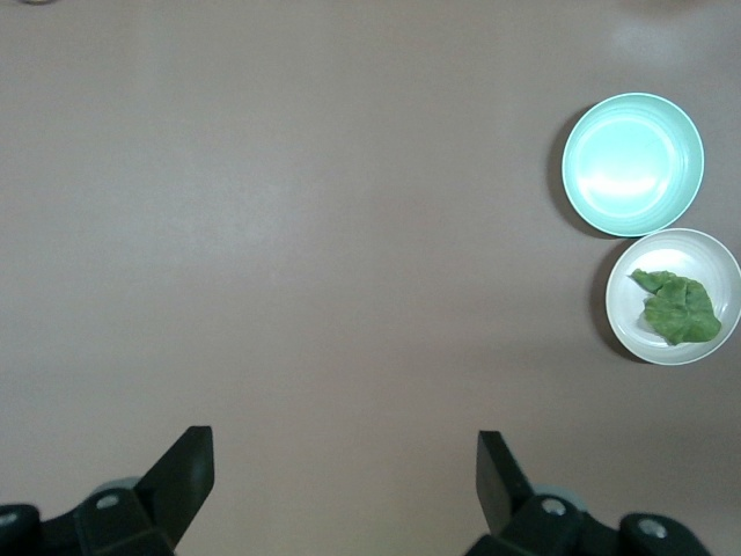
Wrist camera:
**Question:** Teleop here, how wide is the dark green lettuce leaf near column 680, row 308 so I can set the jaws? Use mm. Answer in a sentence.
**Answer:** The width of the dark green lettuce leaf near column 680, row 308 is 94 millimetres.

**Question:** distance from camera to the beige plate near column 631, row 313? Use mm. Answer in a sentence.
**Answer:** The beige plate near column 631, row 313 sits 660 millimetres from the camera.

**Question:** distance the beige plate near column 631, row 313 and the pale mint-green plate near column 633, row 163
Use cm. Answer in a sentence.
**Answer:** The segment joining the beige plate near column 631, row 313 and the pale mint-green plate near column 633, row 163 has a length of 21.8 centimetres.

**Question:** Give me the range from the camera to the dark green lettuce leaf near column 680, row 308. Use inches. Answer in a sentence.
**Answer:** The camera is separated from the dark green lettuce leaf near column 680, row 308 by 25.1 inches.

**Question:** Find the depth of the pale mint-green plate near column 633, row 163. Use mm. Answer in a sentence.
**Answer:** From the lens, the pale mint-green plate near column 633, row 163 is about 644 millimetres away.

